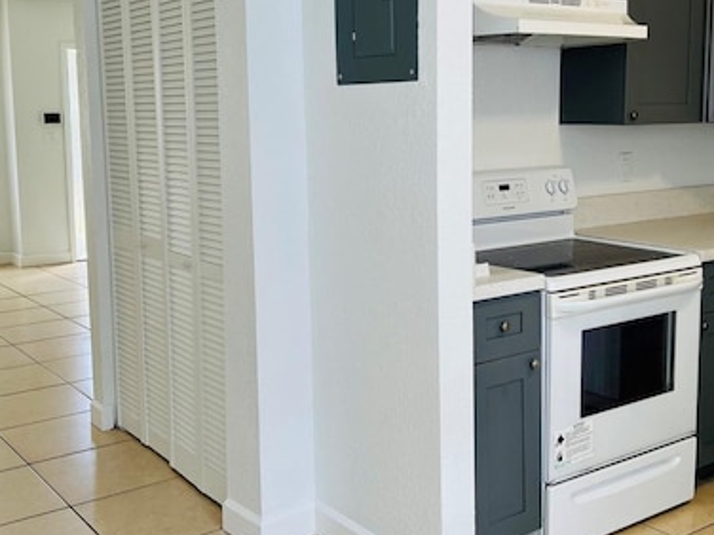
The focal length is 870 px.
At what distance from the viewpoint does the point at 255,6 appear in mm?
2581

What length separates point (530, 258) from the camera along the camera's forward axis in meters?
2.96

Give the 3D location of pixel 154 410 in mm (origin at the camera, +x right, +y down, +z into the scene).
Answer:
(-833, 587, 3606)

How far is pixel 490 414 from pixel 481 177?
37.6 inches

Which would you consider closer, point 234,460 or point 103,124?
point 234,460

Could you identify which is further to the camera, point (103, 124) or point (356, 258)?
point (103, 124)

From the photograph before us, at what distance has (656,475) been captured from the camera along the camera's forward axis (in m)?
2.97

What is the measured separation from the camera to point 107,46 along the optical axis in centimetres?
355

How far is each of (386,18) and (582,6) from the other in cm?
91

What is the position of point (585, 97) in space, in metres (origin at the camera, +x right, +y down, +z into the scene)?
(0.92, -0.68, 3.44)

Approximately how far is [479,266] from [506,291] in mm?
139

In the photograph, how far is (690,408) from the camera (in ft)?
9.96

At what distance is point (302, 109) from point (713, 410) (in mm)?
1857

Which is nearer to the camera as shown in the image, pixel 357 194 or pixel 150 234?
pixel 357 194

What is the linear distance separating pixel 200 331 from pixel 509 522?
1251mm

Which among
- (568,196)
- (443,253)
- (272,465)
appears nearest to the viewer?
(443,253)

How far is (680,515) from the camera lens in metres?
3.04

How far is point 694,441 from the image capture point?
3.07 metres

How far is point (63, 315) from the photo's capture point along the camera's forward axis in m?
6.09

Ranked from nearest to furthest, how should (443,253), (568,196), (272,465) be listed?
(443,253) < (272,465) < (568,196)

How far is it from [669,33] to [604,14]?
1.76ft

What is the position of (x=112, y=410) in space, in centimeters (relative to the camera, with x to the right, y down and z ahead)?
(-110, 64, 396)

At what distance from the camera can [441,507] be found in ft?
8.03
